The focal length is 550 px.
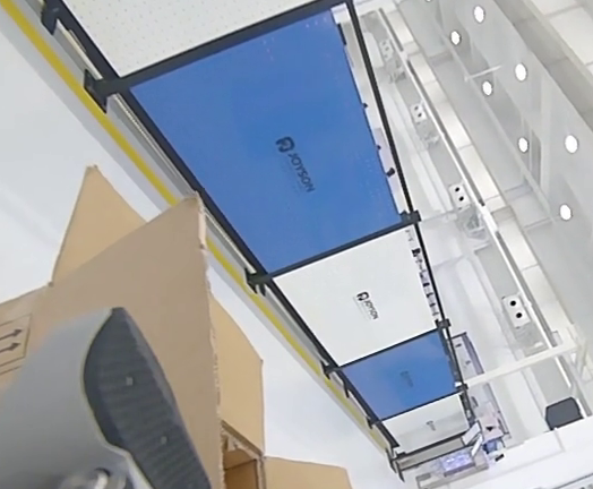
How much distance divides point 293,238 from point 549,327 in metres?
7.838

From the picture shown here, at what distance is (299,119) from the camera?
2.855m

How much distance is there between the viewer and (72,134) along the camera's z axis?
7.413 ft

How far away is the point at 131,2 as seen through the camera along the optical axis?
93.40 inches

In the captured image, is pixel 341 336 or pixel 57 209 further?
pixel 341 336

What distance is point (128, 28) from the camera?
96.28 inches

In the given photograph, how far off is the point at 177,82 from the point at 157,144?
16.35 inches

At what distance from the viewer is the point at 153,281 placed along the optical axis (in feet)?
1.069

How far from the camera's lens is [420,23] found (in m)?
12.205

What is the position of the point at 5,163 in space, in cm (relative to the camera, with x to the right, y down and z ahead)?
(-84.3, -22.8, 179.6)

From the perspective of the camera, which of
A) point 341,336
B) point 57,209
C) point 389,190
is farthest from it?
point 341,336

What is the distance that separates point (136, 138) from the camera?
281.7cm

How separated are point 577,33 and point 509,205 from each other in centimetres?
335.0

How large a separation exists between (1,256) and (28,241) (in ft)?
0.484

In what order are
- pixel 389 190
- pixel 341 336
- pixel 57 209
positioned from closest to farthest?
pixel 57 209 < pixel 389 190 < pixel 341 336

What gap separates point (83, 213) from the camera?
16.99 inches

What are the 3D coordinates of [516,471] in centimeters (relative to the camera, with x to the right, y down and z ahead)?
(320.1, 333.1, 720.5)

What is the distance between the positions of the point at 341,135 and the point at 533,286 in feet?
27.458

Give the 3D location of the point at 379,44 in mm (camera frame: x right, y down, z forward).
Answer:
(1746, -4131, 11710)

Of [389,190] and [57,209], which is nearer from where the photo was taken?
[57,209]

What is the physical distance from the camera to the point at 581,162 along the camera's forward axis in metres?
9.769

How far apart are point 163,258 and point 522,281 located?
10.549 metres
